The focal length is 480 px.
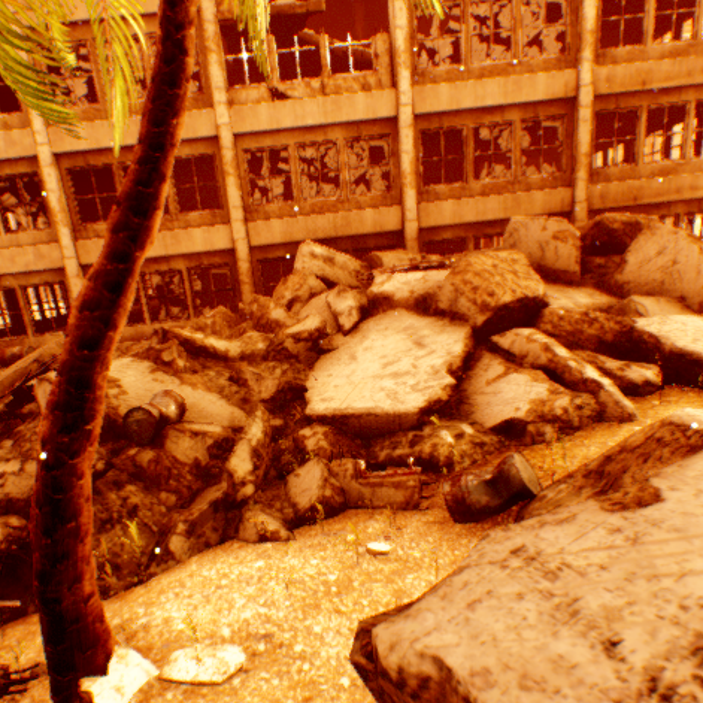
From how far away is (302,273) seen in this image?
1241 cm

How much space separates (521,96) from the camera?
1436 centimetres

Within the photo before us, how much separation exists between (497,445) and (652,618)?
18.2 ft

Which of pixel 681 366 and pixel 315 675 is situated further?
pixel 681 366

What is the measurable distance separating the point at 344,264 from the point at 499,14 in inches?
394

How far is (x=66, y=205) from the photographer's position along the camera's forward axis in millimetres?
13555

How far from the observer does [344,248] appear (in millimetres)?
14695

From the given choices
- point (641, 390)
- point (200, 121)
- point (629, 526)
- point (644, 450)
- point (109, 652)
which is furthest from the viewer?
point (200, 121)

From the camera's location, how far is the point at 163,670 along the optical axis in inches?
120

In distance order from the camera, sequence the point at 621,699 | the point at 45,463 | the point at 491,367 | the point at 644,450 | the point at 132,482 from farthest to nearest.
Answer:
1. the point at 491,367
2. the point at 132,482
3. the point at 644,450
4. the point at 45,463
5. the point at 621,699

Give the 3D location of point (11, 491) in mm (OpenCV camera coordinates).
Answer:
(-3564, 1469, 4627)

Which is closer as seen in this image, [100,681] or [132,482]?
[100,681]

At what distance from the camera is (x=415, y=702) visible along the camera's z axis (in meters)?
1.41

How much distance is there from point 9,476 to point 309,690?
387cm

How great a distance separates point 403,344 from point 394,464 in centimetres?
282

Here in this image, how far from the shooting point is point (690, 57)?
578 inches

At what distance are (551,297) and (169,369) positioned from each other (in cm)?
721

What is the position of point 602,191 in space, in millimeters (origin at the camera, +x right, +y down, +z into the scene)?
(7263, -4579, 15091)

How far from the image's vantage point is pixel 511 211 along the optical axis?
14906mm

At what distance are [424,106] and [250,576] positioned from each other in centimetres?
1357

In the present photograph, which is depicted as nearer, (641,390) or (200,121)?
(641,390)

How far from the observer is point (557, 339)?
824 cm

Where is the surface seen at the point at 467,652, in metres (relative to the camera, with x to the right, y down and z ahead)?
(0.35, 0.92, 1.40)
